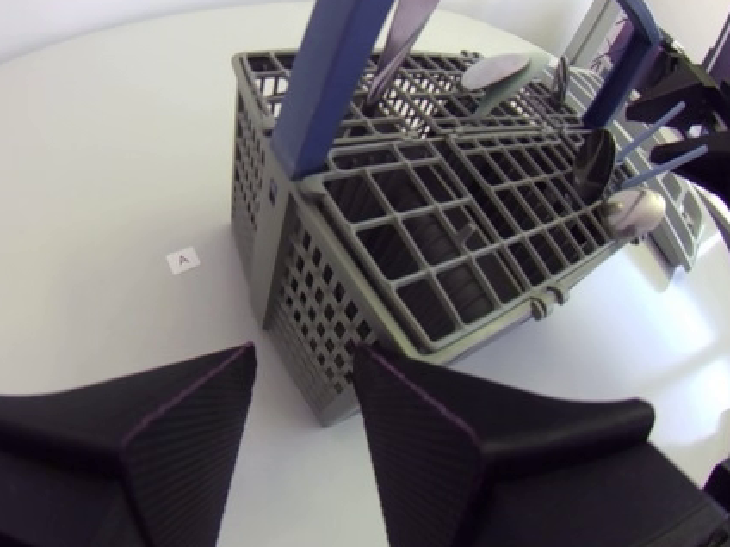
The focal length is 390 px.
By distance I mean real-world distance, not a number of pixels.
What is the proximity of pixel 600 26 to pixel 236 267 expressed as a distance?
0.986 m

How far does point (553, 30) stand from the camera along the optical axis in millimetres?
1033

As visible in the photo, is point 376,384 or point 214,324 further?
point 214,324

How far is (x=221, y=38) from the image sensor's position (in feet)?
1.201

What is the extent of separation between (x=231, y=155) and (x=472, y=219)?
0.207m

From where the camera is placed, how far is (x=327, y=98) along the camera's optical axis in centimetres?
9.7

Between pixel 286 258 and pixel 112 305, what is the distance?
0.122m

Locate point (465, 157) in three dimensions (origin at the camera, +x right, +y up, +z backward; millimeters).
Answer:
(41, 45, -147)

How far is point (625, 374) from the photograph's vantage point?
28.4cm

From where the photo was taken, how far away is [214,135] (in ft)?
0.913

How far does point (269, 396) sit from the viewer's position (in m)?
0.192

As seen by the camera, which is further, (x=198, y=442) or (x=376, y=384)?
(x=376, y=384)

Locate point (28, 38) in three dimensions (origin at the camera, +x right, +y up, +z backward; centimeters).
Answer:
(-39.3, 28.7, -27.1)

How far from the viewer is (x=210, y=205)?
24.2cm

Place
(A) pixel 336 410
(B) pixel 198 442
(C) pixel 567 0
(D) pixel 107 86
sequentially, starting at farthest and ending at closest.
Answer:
(C) pixel 567 0
(D) pixel 107 86
(A) pixel 336 410
(B) pixel 198 442

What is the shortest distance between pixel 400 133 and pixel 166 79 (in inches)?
11.21

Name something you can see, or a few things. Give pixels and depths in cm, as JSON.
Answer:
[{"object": "basket", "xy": [426, 236], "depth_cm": 12.7}, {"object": "small paper label", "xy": [181, 260], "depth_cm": 21.5}]

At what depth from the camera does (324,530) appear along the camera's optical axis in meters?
0.164
